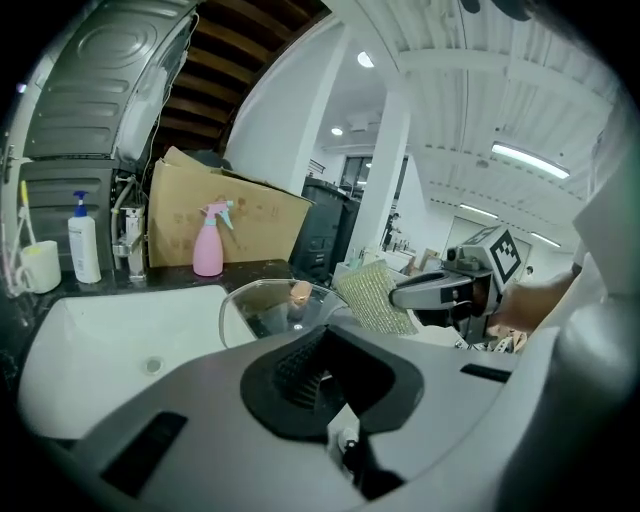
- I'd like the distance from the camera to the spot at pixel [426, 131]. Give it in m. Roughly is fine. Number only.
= 1.79
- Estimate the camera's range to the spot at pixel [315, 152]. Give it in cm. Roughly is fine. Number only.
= 519
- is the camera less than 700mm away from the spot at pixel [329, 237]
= no
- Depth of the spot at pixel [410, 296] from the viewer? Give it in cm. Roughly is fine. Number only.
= 17
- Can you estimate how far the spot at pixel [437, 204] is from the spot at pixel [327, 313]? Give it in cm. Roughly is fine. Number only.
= 628
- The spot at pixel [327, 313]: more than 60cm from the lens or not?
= no
